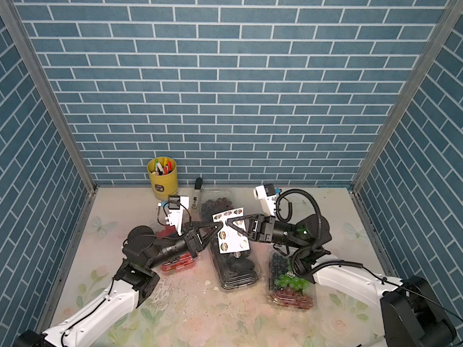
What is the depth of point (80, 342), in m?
0.45
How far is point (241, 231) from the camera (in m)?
0.67
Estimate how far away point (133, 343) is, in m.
0.82
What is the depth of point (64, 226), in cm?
105.8
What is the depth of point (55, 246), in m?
0.99
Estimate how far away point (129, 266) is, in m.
0.64
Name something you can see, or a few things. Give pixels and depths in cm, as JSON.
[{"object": "clear box of mixed grapes", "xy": [285, 289], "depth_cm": 87.7}]
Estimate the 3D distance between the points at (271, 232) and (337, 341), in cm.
46.0
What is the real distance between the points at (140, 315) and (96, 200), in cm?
56.1
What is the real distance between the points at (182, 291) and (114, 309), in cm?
42.0
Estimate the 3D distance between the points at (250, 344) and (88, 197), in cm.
92.8
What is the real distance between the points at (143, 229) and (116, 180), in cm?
75.7
